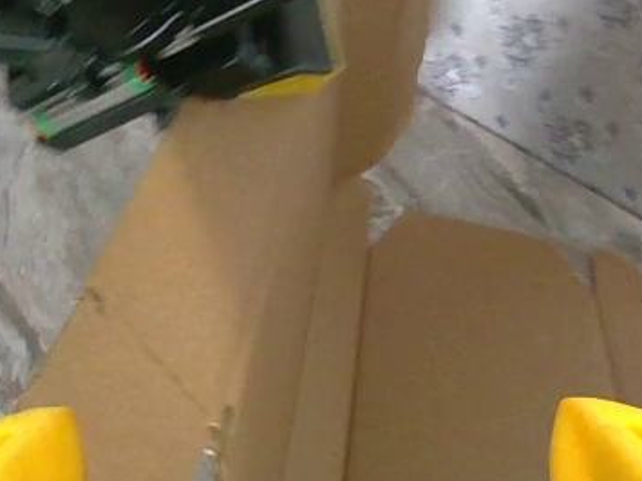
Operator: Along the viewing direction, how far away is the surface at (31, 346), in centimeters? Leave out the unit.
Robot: 47.0
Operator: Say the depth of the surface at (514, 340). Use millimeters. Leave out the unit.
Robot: 480
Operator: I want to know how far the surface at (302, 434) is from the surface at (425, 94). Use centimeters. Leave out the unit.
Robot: 33.4
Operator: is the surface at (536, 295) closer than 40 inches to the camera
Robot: yes
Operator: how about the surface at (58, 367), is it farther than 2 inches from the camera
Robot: yes
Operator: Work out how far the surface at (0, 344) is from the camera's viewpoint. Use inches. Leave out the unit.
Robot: 18.5
